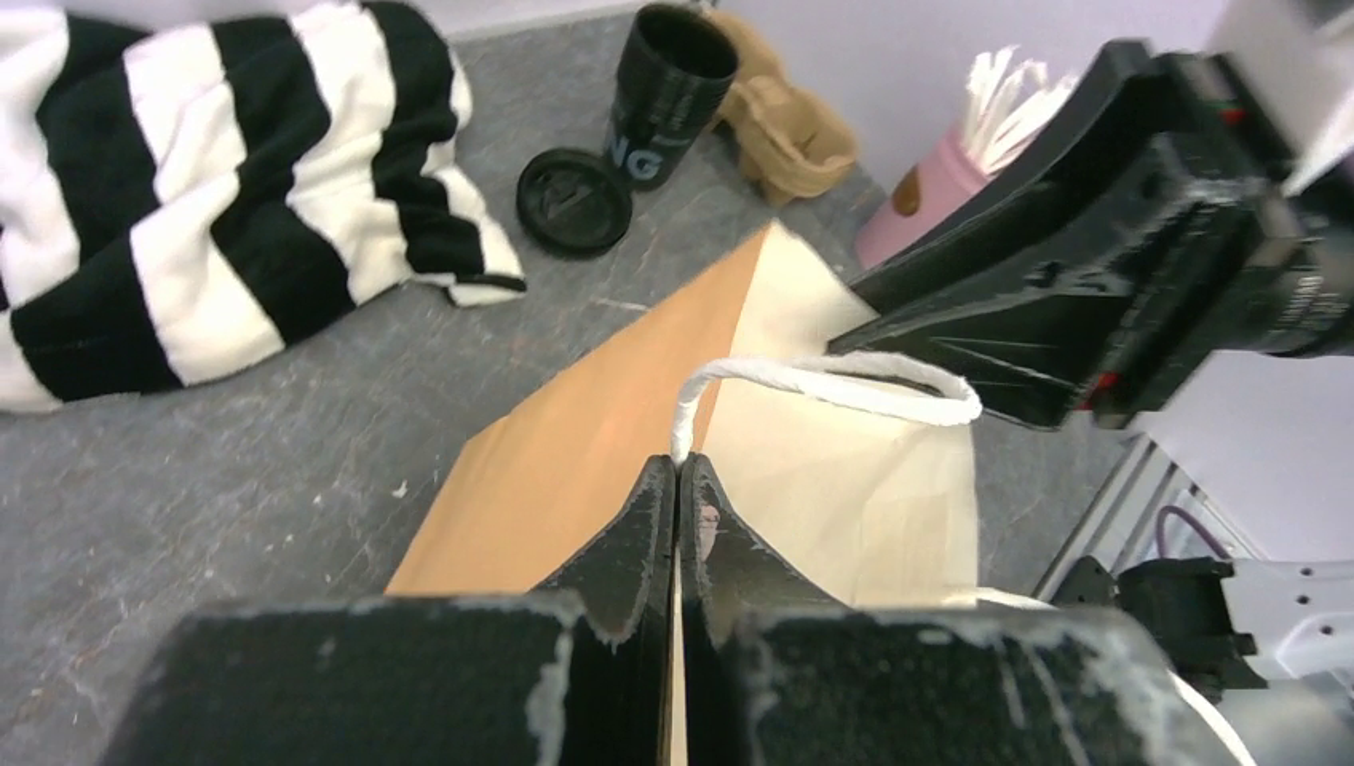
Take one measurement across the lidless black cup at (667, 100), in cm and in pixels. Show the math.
Physical span ≈ 8.1 cm
Opposite edges: (617, 82), (713, 117)
Span in the image = √((713 - 617)² + (117 - 82)²) = 102 px
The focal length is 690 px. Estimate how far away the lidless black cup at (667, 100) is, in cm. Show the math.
Depth = focal length · physical span / span in the image = 690 · 8.1 / 102 = 54.8 cm
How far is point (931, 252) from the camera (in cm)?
22.9
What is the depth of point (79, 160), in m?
0.392
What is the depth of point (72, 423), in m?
0.380
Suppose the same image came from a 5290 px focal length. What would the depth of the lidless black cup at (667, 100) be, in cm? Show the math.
Depth = focal length · physical span / span in the image = 5290 · 8.1 / 102 = 420.1 cm
